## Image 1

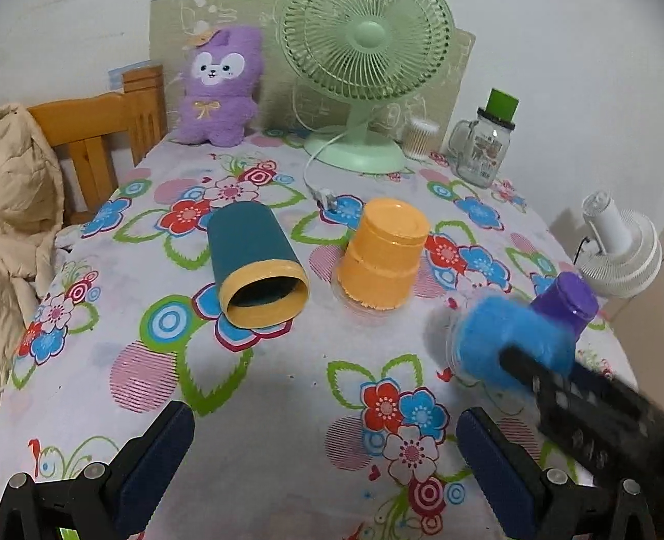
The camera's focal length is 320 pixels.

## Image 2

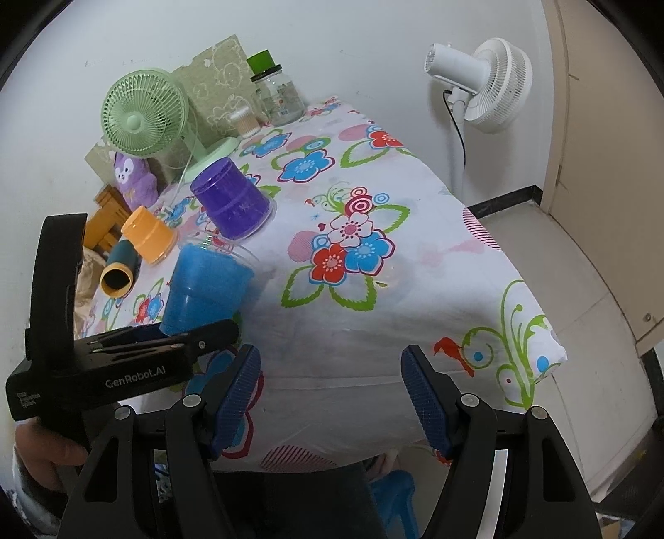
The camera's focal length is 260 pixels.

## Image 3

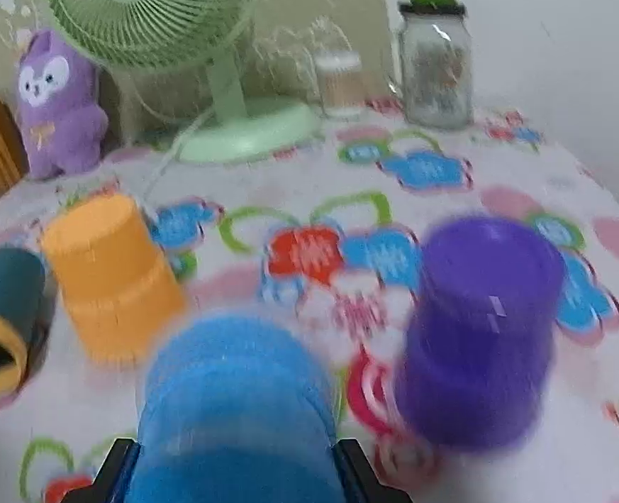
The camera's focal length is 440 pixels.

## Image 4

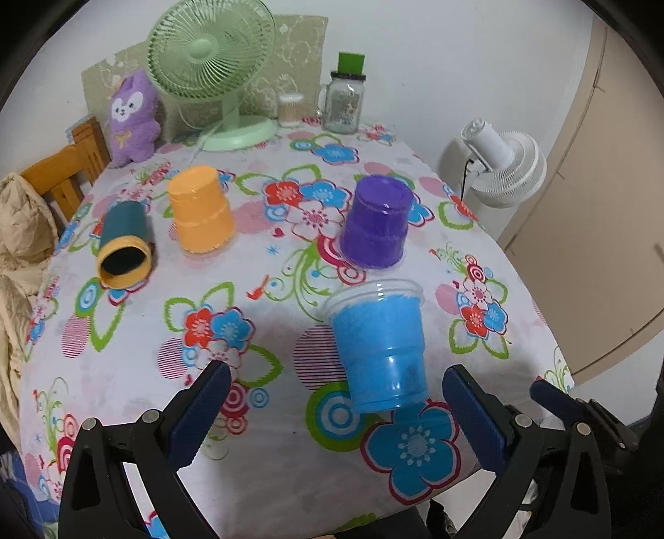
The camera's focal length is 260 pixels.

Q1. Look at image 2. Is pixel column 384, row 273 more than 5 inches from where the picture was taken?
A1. yes

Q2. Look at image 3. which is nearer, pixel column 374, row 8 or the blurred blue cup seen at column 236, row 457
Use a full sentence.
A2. Between pixel column 374, row 8 and the blurred blue cup seen at column 236, row 457, the one that comes first in depth is the blurred blue cup seen at column 236, row 457.

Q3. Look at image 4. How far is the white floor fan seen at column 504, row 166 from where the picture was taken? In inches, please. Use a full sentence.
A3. The estimated depth of the white floor fan seen at column 504, row 166 from the camera is 22.0 inches.

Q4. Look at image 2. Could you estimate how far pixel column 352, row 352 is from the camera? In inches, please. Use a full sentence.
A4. From where the picture was taken, pixel column 352, row 352 is about 6.2 inches away.

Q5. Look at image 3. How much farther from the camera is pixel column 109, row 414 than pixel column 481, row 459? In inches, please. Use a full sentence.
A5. The distance from the camera to pixel column 109, row 414 minus the distance to pixel column 481, row 459 comes out to 1.4 inches.

